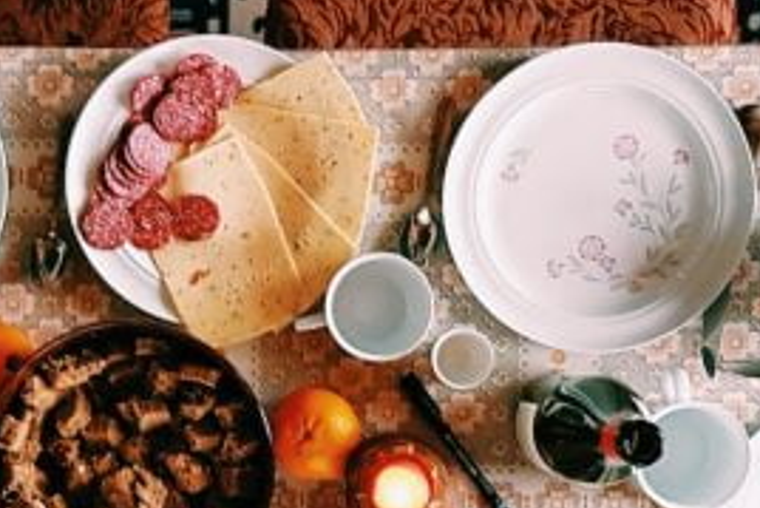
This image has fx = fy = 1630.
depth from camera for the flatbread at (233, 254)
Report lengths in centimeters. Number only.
129.6
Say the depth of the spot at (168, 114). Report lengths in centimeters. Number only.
127.9
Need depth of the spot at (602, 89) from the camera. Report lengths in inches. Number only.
51.9
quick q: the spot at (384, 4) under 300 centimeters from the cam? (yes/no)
yes
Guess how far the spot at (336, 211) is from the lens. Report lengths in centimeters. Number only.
130.0
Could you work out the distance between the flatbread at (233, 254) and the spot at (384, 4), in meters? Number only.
0.396
